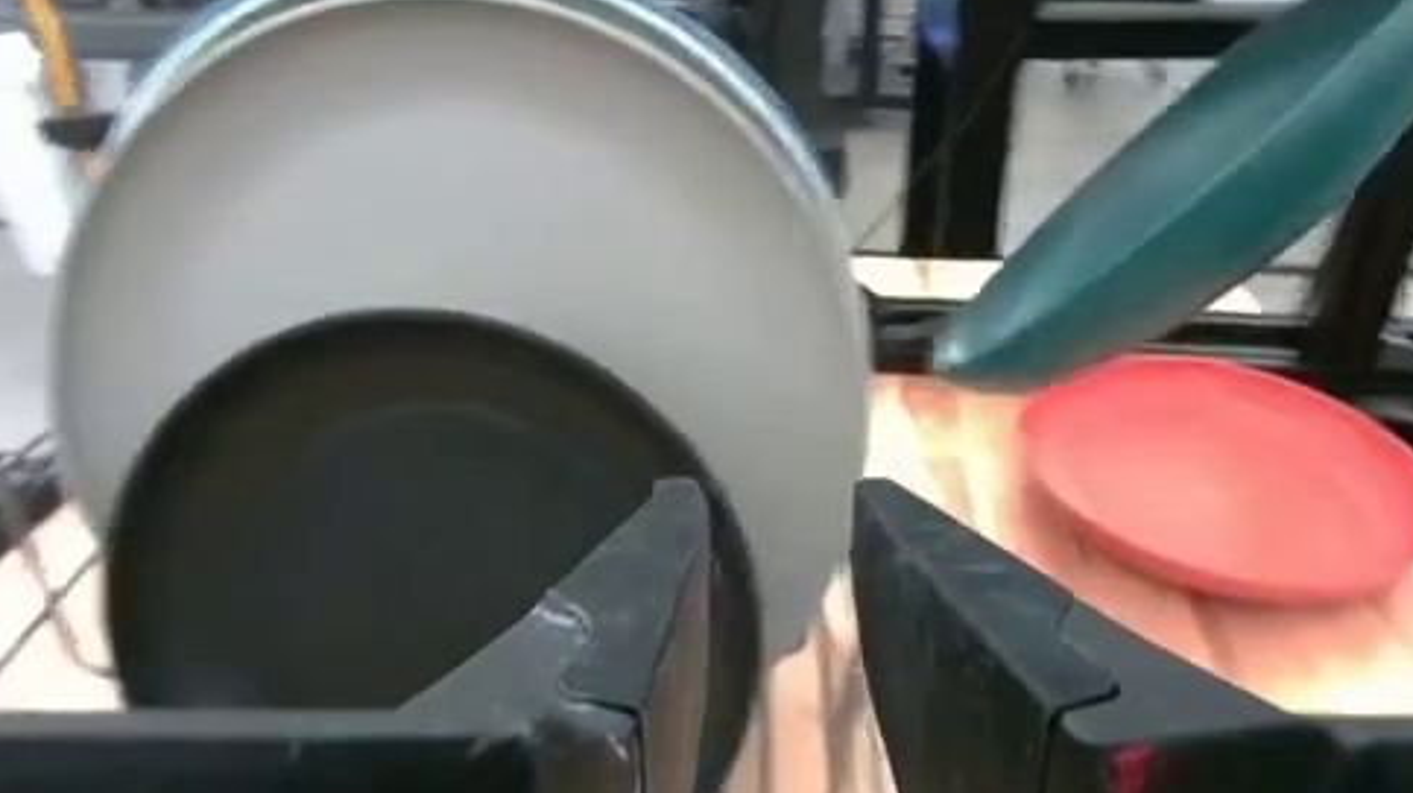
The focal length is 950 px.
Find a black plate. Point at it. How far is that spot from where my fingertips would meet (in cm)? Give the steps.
Where the fingertips would meet: at (794, 526), depth ≈ 11.0 cm
Black plate: at (390, 472), depth ≈ 29.0 cm
Ahead = object depth − fingertip depth = 29.0 − 11.0 = 18.0 cm
Right of the fingertips ≈ -10.7 cm
Down from the fingertips ≈ 1.5 cm
Straight-line distance = √(ahead² + right² + down²) = √(18.0² + (-10.7)² + 1.5²) = 21.0 cm
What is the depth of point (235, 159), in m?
0.287
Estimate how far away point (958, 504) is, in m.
0.490
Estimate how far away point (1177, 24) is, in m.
0.968
